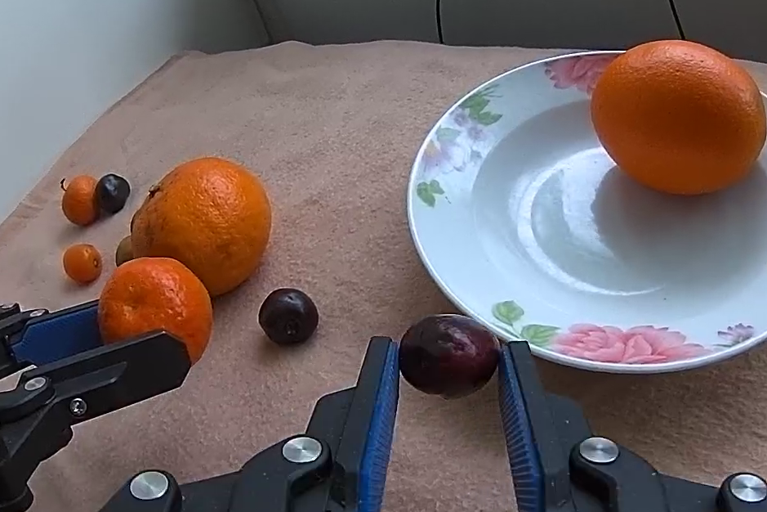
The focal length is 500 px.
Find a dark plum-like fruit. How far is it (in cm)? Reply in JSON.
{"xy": [446, 354], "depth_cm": 11.5}
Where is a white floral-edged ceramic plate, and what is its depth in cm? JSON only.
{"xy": [609, 273], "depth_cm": 18.8}
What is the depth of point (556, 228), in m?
0.208
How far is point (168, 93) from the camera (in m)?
0.409
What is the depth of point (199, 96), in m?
0.385
